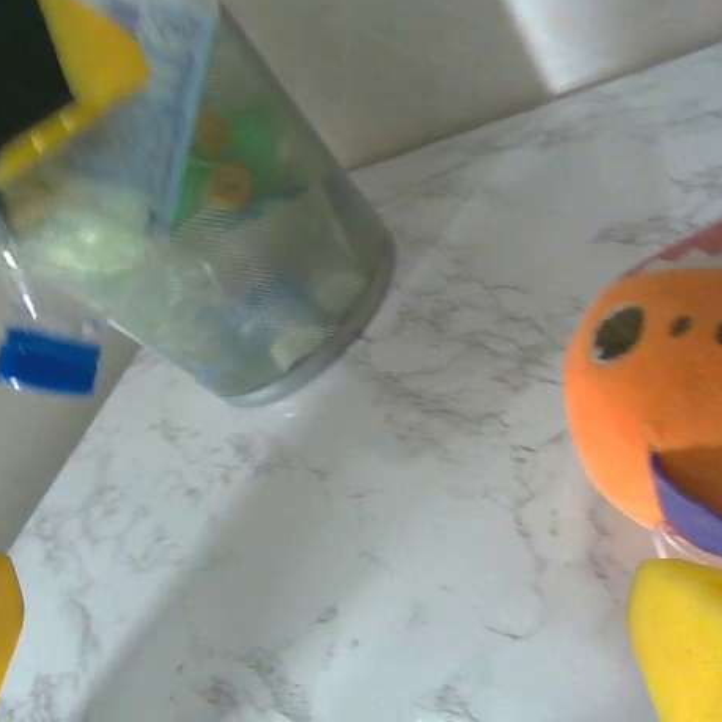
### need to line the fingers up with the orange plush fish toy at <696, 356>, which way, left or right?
right

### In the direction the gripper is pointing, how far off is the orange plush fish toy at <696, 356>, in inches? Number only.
4.0

